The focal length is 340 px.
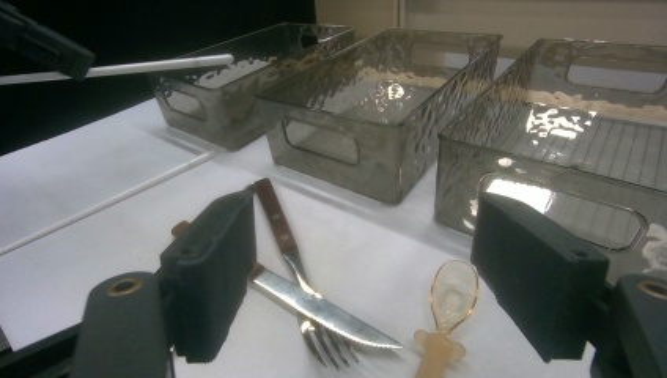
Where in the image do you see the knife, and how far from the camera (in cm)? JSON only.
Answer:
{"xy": [331, 311], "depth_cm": 21.2}

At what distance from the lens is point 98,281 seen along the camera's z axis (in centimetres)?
25.8

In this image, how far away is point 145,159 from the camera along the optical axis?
1.319 feet

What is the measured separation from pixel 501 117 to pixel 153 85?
1.347ft

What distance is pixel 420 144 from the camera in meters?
0.289

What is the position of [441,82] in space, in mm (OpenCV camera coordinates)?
(152, -150, 480)

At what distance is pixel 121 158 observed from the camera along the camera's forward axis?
1.343 feet

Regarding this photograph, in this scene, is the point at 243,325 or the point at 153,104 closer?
the point at 243,325

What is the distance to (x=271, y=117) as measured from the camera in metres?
0.324

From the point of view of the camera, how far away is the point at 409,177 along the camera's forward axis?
0.292 meters

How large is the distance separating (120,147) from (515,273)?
48.0 centimetres

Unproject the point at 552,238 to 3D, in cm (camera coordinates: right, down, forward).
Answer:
(4.6, 1.0, 7.1)

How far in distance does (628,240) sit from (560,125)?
0.184 m

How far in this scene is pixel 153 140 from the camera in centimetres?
43.9

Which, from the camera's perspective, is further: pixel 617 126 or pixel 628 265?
pixel 617 126

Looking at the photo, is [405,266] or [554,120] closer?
[405,266]

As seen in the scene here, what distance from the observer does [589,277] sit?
0.210 feet

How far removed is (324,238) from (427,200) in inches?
3.74
